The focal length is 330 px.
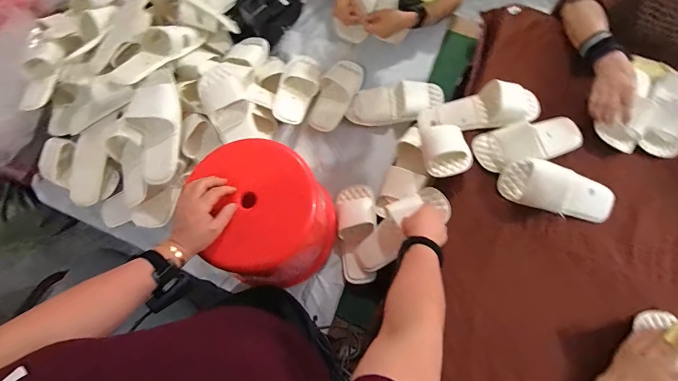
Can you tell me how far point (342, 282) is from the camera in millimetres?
780

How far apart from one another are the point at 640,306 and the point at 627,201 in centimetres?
23.0

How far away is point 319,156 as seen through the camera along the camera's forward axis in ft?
2.80

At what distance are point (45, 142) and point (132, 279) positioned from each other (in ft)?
2.33

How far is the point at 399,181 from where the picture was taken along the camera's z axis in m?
0.79

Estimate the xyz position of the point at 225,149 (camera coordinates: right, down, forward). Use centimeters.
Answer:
(-21.2, -7.5, 61.4)

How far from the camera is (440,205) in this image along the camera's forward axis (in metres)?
0.70

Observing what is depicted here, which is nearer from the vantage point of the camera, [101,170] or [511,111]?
[511,111]

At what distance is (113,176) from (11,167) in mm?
323

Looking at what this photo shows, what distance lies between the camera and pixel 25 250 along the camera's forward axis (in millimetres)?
1422

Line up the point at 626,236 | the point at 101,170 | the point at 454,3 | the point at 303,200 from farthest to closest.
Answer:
the point at 454,3
the point at 101,170
the point at 626,236
the point at 303,200

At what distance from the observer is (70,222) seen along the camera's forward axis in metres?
1.47

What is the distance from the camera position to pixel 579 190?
2.187 ft

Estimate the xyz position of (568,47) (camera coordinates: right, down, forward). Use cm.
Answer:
(56.2, -35.0, 80.8)

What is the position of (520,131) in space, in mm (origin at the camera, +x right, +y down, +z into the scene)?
(399, -129, 723)

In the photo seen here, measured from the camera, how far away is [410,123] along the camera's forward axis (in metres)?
0.87

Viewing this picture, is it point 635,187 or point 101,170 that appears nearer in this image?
point 635,187

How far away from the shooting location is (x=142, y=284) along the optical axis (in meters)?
0.47

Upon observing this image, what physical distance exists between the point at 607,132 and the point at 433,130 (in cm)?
37.8

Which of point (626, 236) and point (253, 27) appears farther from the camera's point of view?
point (253, 27)

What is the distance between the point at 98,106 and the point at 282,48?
19.76 inches

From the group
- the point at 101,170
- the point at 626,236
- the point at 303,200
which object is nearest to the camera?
the point at 303,200

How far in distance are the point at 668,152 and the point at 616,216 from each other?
174 mm
